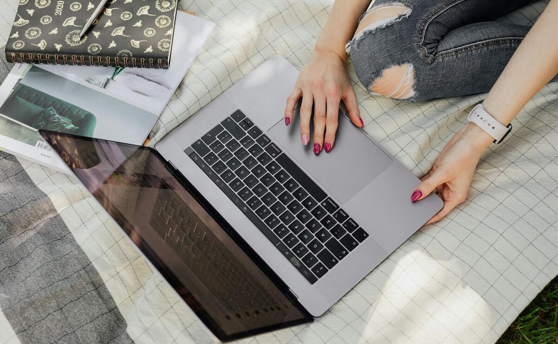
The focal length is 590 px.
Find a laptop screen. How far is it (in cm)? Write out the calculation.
Position in the image: (181, 237)
Opposite edges: (41, 131), (282, 327)
Span in pixels = sqrt((282 - 41)**2 + (327 - 131)**2) = 311 px
Real span ~ 40.0 cm
Distance from the camera = focal length * real span / span in pixels = 590 * 40.0 / 311 = 75.9 cm
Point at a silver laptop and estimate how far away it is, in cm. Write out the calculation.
Position in the image: (253, 206)
Opposite edges: (47, 139), (412, 231)
Span in pixels = sqrt((412 - 47)**2 + (231 - 139)**2) = 376 px
Real span ~ 51.0 cm
Distance from the camera = focal length * real span / span in pixels = 590 * 51.0 / 376 = 80.0 cm
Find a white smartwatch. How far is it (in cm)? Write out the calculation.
Position in the image: (488, 123)
Opposite edges: (472, 111), (506, 136)
Span in pixels = sqrt((506 - 472)**2 + (136 - 111)**2) = 42 px
Real span ~ 5.7 cm
Distance from the camera = focal length * real span / span in pixels = 590 * 5.7 / 42 = 80.1 cm
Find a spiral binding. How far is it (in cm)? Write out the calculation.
Position in the image: (84, 60)
Opposite edges: (6, 56), (162, 63)
Span in pixels = sqrt((162 - 6)**2 + (63 - 56)**2) = 156 px
Real span ~ 23.7 cm
Distance from the camera = focal length * real span / span in pixels = 590 * 23.7 / 156 = 89.6 cm
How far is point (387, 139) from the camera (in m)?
0.874
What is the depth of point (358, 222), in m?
0.793
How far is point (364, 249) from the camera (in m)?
0.784
